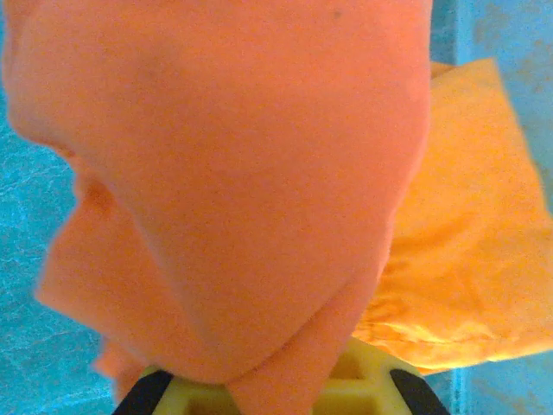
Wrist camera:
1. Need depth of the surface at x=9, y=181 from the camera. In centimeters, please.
24.9 centimetres.
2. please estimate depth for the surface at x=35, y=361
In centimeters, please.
26.1 centimetres.
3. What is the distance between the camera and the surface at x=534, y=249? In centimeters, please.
30.8 centimetres.
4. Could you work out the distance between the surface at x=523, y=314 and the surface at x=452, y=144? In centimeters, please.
15.9 centimetres.
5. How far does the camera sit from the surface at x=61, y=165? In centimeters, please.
26.0 centimetres.
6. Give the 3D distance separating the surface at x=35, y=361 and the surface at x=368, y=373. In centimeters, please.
30.0 centimetres.
